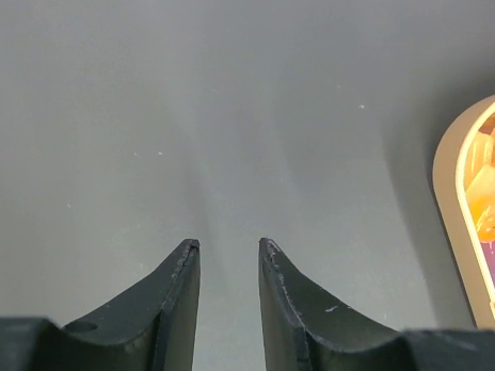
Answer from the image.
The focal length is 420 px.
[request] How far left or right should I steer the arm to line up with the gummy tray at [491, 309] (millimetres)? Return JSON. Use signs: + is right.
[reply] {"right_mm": 113}
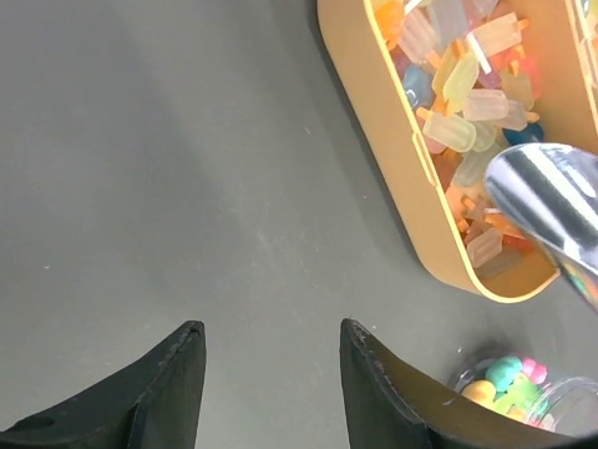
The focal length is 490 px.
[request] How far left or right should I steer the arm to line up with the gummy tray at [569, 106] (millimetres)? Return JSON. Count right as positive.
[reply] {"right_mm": 150}
